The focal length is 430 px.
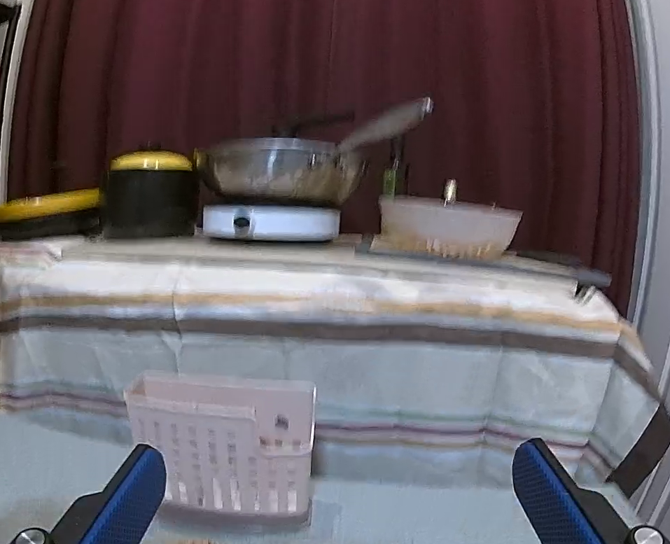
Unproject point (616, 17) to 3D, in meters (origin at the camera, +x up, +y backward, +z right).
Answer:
(0.671, -0.766, 0.692)

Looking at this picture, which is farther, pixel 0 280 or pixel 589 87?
pixel 589 87

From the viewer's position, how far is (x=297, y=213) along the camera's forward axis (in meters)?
0.700

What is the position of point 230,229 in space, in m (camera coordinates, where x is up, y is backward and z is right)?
(0.072, -0.685, -0.169)

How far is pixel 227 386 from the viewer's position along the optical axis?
0.426 meters

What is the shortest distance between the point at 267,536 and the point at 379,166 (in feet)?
2.845

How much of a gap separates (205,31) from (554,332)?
115.5cm

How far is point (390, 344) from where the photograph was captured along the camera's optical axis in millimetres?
551

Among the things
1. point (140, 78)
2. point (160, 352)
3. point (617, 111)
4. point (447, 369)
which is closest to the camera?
point (447, 369)

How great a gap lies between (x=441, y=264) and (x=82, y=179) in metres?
1.076

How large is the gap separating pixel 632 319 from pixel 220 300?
101.4 cm

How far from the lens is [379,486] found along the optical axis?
0.474 meters

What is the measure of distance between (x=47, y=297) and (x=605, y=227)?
1.141 meters

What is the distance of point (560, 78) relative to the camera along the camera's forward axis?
0.912 meters

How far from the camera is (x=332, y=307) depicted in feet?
1.832

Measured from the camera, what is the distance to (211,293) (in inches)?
23.11

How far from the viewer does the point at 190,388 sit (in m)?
0.427

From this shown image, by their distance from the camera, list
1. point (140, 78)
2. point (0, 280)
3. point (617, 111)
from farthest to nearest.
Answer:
point (140, 78) > point (617, 111) > point (0, 280)

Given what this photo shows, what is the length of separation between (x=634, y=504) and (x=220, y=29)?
165.6cm

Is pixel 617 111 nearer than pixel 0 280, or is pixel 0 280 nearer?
pixel 0 280

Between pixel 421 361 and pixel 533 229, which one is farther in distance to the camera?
pixel 533 229

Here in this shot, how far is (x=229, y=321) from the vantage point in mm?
572

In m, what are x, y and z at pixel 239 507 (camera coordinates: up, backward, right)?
(-0.236, -0.381, -0.099)
